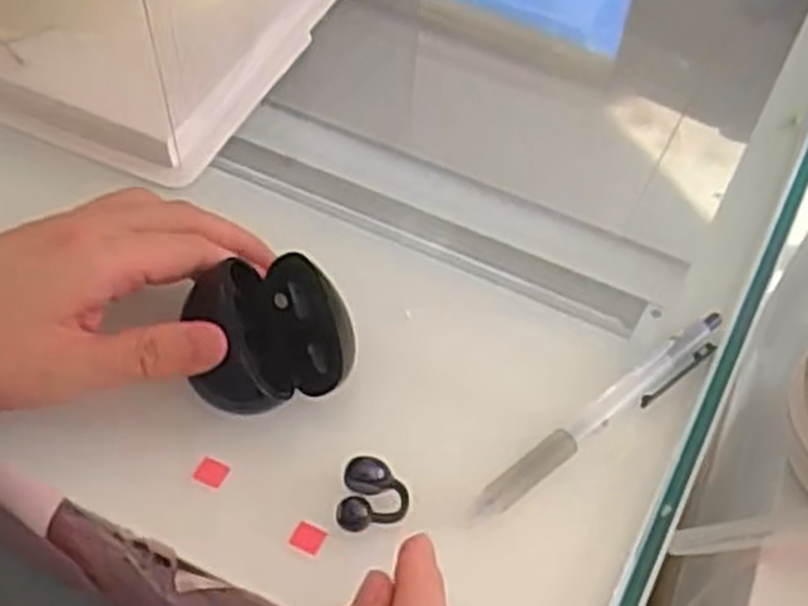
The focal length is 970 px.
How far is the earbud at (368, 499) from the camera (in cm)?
35.3
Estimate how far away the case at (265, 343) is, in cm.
37.3
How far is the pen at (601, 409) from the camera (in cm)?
37.8
